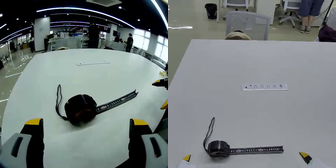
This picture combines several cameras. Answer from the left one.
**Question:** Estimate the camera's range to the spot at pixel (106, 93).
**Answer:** 319 millimeters

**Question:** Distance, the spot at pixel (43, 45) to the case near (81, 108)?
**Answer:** 5261 millimeters

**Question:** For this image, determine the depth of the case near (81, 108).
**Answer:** 170 millimeters

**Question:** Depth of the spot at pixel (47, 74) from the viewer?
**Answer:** 427 millimeters

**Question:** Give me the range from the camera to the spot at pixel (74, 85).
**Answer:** 354 millimeters

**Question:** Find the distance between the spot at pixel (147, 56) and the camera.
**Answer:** 3515 millimeters

